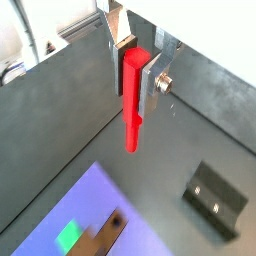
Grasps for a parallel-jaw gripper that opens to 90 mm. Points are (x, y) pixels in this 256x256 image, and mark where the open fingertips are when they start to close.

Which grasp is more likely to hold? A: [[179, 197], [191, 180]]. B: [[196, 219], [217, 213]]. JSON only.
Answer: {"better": "B", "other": "off_balance"}

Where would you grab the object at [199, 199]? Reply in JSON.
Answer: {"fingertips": [[201, 225], [210, 204]]}

